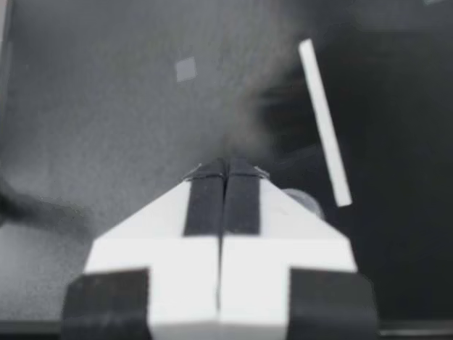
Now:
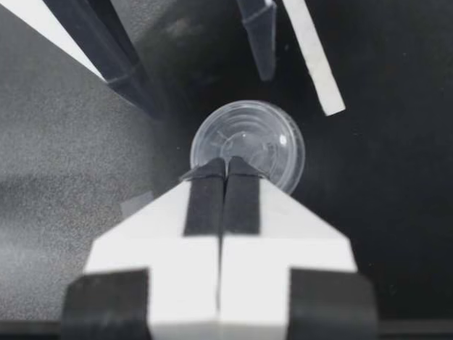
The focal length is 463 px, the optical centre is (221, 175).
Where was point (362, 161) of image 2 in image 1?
[355, 233]
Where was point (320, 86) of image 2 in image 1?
[336, 183]
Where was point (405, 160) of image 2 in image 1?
[382, 237]
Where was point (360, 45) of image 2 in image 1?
[364, 162]
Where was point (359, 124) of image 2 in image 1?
[357, 210]
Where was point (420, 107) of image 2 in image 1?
[395, 206]
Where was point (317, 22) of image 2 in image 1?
[339, 142]
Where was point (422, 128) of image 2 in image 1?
[394, 219]
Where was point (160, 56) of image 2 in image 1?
[232, 143]
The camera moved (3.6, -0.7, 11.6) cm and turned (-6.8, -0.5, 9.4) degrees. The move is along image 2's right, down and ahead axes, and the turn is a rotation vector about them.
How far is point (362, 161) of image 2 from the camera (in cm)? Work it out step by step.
In image 1: (355, 233)
Lens distortion: small
Corrected for the turn = (355, 233) rotated by (6.8, 0.5, -9.4) degrees = (362, 155)
Shift in y = 155 - 161 = -6 px, too small to triangulate
Depth by eye ≈ 19.1 cm
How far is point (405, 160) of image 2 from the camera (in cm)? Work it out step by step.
In image 1: (382, 237)
Lens distortion: small
Corrected for the turn = (382, 237) rotated by (6.8, 0.5, -9.4) degrees = (389, 155)
Shift in x = 389 - 405 = -16 px
Pixels from centre = 389 - 221 = 168 px
Depth = (focal length * move right - pixels from centre * move ahead) / shift = (463 * 3.6 - 168 * 11.6) / (-16) = (1666.8 - 1948.8) / (-16) = -282 / (-16) = 17.6 cm
